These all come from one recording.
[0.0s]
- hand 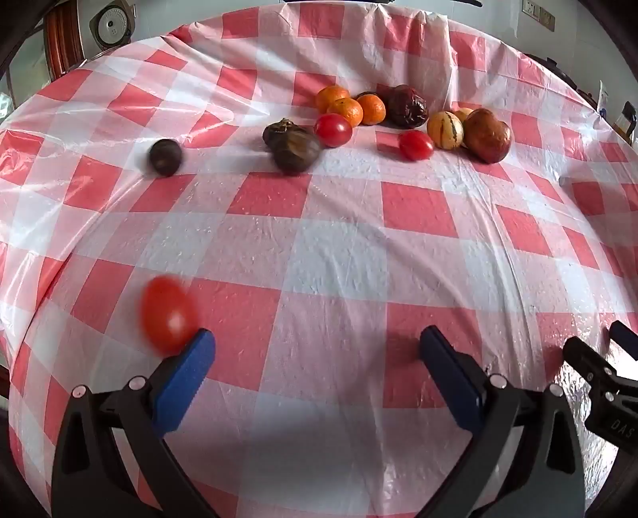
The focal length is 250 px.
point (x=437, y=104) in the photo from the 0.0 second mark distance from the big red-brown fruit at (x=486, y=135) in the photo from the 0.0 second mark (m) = 0.107
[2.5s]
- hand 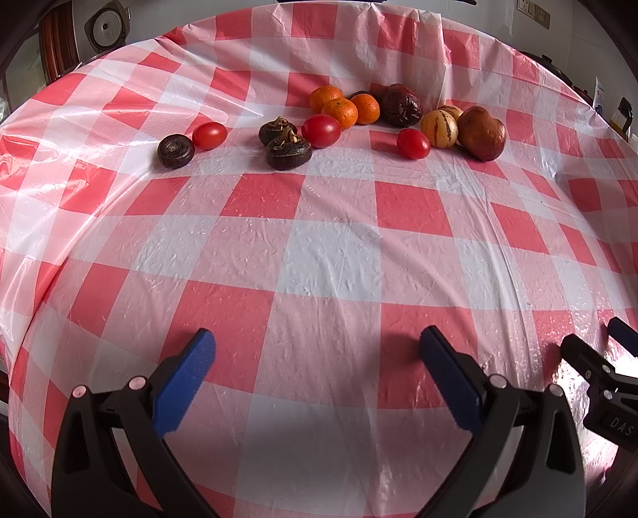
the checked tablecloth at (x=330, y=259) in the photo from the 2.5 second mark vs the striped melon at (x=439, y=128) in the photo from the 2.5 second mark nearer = checked tablecloth
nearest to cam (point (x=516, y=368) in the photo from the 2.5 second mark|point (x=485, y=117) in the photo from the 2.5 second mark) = point (x=516, y=368) in the photo from the 2.5 second mark
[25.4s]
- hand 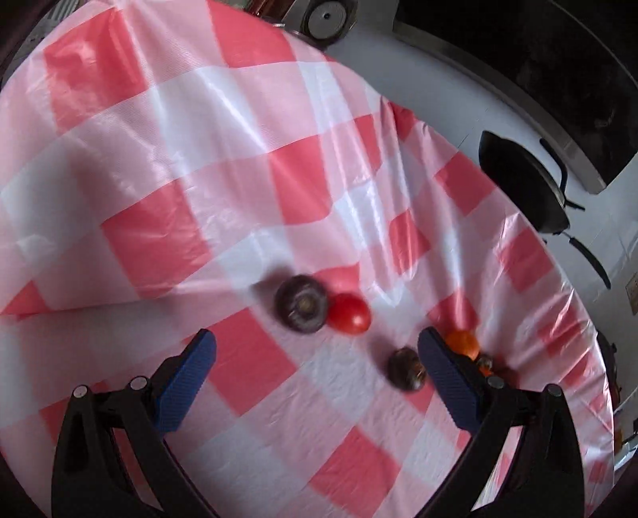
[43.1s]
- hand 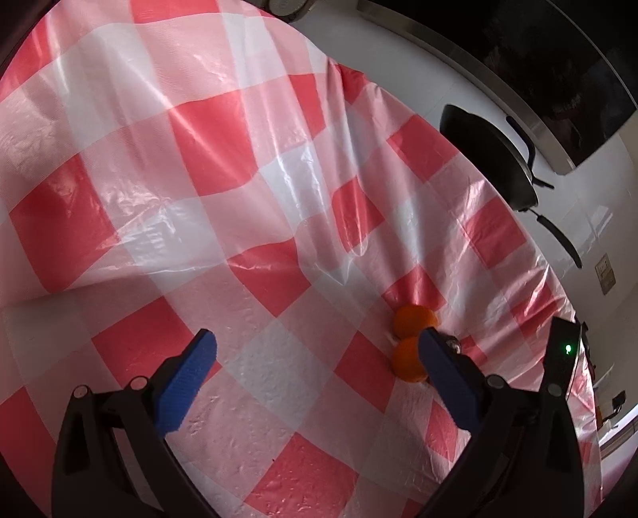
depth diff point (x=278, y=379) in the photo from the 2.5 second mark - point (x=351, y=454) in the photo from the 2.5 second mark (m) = 0.022
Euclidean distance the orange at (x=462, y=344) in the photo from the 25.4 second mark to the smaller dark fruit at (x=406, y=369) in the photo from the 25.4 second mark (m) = 0.097
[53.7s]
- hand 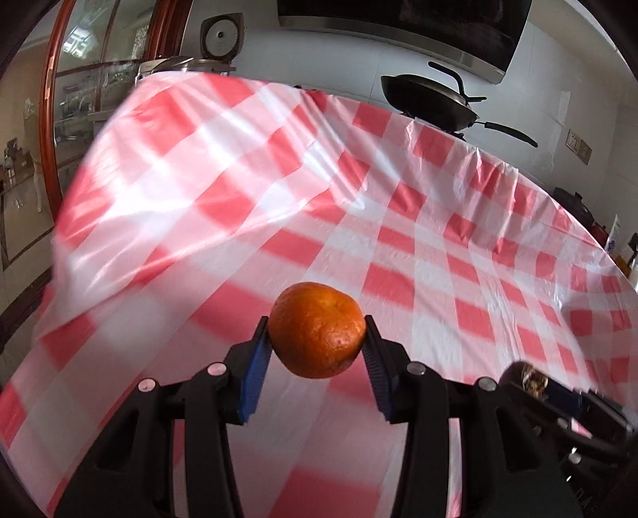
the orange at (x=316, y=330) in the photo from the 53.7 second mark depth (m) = 0.095
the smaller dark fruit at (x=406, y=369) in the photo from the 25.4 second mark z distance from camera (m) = 0.178
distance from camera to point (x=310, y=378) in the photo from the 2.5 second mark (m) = 0.105
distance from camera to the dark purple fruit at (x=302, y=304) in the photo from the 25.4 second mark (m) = 0.167
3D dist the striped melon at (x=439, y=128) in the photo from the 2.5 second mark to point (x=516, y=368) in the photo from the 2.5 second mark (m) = 0.240
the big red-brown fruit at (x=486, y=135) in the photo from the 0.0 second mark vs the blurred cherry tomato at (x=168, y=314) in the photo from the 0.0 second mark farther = big red-brown fruit
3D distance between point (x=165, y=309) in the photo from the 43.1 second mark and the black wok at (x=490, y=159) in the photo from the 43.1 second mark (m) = 0.534
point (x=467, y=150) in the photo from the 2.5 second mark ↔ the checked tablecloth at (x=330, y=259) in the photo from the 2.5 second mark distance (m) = 0.235
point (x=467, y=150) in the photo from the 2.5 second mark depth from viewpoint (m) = 0.233
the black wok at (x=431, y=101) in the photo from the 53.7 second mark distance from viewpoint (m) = 0.484
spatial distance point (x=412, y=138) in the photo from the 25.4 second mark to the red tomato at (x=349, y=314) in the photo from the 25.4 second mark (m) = 0.204
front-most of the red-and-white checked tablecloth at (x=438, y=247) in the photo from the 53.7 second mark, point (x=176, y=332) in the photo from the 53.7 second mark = point (x=176, y=332) in the photo from the 53.7 second mark
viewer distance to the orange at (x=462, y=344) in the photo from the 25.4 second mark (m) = 0.225
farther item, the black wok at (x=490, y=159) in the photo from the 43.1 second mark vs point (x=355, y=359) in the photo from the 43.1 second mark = black wok at (x=490, y=159) in the photo from the 43.1 second mark
